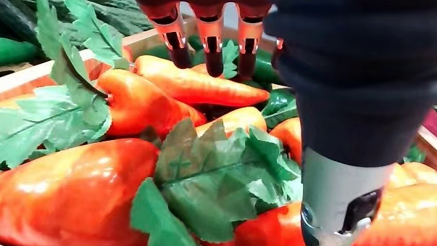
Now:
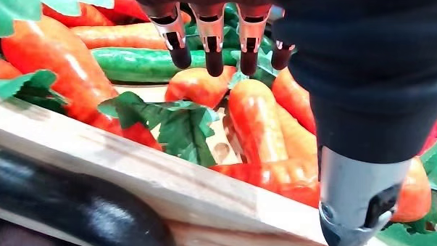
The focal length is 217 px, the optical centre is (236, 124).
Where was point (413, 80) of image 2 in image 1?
on the gripper
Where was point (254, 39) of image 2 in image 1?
on the gripper
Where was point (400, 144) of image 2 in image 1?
on the gripper
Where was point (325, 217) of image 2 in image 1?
on the gripper
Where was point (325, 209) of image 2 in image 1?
on the gripper
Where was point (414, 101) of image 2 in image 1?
on the gripper
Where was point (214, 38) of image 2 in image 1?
on the gripper
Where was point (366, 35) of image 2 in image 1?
on the gripper
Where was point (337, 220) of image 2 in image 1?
on the gripper
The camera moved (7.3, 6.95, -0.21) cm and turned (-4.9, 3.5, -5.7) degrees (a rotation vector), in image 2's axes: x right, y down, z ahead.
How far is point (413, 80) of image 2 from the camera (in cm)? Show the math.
Same point in image 1: it moves with the camera, so can't triangulate
Depth by eye ~ 4.3 cm
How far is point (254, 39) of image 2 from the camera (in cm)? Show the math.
Same point in image 1: it moves with the camera, so can't triangulate
Depth by eye ~ 14.0 cm
